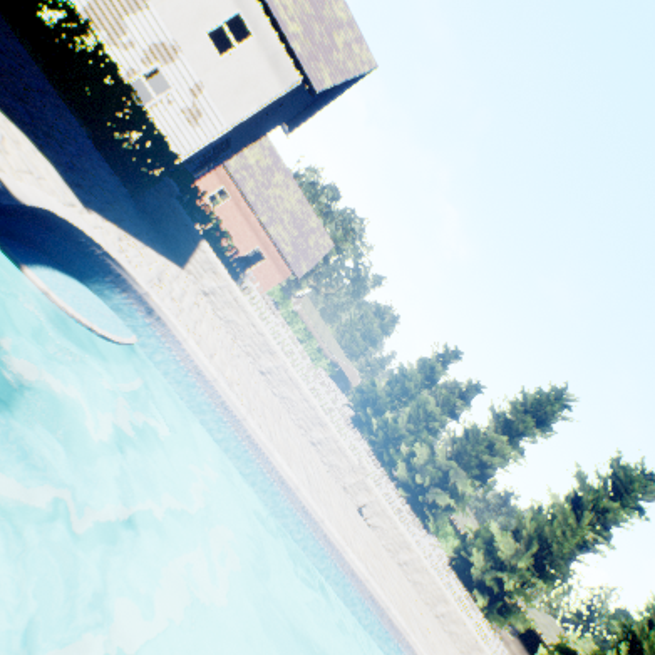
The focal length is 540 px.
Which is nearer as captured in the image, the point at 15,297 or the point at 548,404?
the point at 15,297

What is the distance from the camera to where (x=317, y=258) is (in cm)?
4517

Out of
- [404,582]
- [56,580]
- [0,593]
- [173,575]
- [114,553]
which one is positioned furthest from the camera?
[404,582]

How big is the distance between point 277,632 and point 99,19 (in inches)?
802

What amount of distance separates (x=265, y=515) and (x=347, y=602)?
2.62 meters

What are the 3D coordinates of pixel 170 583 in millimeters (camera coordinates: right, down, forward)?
(-2469, 4061, 8218)

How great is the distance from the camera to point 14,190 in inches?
223

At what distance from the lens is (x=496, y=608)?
79.1 ft

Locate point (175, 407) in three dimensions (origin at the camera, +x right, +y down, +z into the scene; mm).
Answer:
(-2537, 1383, 8970)

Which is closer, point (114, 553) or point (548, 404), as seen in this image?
point (114, 553)

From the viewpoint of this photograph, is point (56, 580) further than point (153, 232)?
No

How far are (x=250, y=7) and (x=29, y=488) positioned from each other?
64.5 feet

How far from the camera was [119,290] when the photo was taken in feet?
27.0

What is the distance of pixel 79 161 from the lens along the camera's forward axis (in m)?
9.95

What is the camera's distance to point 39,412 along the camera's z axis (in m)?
6.10

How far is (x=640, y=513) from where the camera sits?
2460 centimetres

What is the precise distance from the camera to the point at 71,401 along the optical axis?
273 inches

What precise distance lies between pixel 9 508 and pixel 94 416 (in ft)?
6.41

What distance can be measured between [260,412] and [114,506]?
13.1 ft

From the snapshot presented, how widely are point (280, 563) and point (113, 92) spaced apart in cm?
1321

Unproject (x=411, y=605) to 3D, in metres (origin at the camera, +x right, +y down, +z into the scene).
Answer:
(2.22, 7.36, 13.51)

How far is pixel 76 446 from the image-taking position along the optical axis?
6.45m

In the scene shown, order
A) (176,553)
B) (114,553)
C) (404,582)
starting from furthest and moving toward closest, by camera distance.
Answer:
(404,582)
(176,553)
(114,553)
